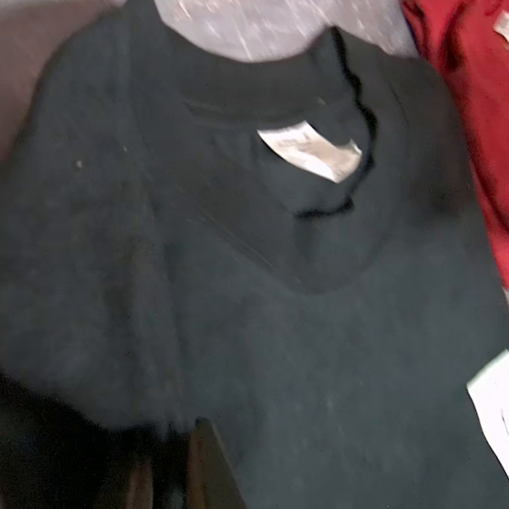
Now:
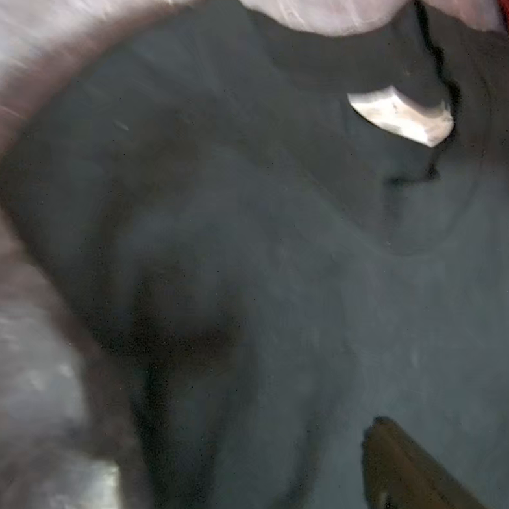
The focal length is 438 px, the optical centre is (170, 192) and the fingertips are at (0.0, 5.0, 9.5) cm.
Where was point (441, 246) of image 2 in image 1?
[359, 280]
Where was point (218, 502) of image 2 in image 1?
out of view
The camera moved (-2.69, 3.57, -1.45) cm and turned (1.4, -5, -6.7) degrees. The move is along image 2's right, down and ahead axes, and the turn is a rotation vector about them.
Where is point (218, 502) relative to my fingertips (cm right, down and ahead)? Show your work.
Match in image 1: out of view, so can't triangulate
Depth by eye ≈ 12.2 cm
Right of the camera ≈ 1.3 cm
Down from the camera ≈ 8.1 cm
Offset = (right, down, depth) − fingertips = (1.3, 8.1, 12.2) − (0.0, 5.0, 9.5) = (1.3, 3.1, 2.7) cm
Between the fingers? no
